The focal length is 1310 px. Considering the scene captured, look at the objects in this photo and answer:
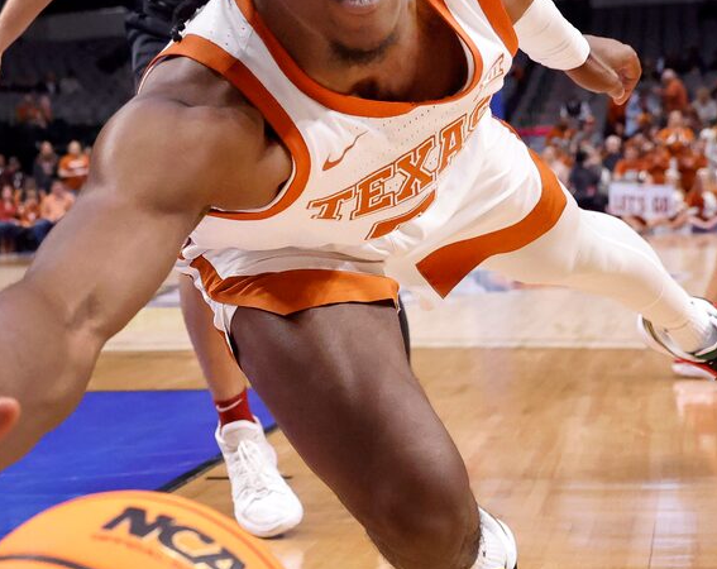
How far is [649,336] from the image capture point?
12.0 ft

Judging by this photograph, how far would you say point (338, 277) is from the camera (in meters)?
2.30

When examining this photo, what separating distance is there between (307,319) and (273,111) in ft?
1.46

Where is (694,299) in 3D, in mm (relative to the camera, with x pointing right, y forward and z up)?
(819, 3155, -35)

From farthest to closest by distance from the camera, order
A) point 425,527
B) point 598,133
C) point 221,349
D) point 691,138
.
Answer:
point 598,133 > point 691,138 > point 221,349 > point 425,527

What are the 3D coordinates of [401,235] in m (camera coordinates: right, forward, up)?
(0.08, 2.38, 0.09)

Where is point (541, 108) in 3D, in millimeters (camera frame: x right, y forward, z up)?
(3528, 25113, 3388)

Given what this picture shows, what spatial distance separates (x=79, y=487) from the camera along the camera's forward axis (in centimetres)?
358

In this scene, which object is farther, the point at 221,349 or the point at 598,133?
the point at 598,133

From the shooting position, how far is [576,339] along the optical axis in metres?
6.59

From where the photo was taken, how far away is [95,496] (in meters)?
1.42

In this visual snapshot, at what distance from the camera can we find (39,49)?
2883 centimetres

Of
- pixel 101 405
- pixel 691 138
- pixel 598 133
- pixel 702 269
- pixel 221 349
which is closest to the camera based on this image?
pixel 221 349

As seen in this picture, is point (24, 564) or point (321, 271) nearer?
point (24, 564)

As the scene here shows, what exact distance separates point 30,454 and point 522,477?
1.54 metres

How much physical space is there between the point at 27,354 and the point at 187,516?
25 centimetres

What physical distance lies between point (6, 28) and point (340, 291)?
3.95 feet

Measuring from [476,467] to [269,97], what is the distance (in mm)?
2084

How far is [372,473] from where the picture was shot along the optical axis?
210cm

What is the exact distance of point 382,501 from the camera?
2092 mm

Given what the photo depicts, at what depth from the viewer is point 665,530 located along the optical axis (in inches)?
120

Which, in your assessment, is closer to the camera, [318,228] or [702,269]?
[318,228]

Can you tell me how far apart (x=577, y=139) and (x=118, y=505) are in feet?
56.3
